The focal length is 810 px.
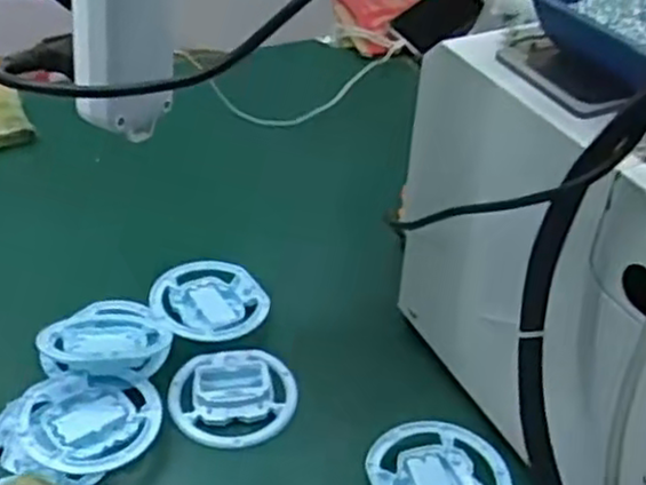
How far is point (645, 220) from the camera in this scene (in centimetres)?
44.3

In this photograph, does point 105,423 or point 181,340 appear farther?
point 181,340

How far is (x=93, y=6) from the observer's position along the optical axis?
40.9 cm

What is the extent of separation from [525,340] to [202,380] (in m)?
0.29

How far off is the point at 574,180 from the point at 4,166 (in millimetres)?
711

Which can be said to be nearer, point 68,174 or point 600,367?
point 600,367

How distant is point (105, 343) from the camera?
671mm

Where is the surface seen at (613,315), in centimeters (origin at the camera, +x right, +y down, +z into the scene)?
(17.2, 4.3, 48.2)

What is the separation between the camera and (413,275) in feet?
2.32

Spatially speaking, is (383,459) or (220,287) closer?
(383,459)

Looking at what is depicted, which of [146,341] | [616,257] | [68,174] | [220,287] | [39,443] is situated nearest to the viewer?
[616,257]

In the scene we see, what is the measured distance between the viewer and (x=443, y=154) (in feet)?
1.95

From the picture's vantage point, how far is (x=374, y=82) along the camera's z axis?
1036 mm

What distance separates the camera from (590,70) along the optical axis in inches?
21.04

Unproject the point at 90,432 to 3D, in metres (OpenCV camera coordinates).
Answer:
(-0.177, 0.145, 0.614)

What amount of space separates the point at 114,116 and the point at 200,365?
0.29 meters

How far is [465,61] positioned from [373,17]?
67.3cm

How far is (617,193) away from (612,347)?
0.320 feet

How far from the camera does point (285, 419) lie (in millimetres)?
656

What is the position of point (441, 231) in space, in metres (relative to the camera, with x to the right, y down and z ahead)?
(0.095, -0.009, 0.650)

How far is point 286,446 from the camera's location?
636 millimetres

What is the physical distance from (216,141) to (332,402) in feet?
1.39

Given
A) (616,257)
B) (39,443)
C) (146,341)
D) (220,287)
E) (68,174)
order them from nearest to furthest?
(616,257) < (39,443) < (146,341) < (220,287) < (68,174)
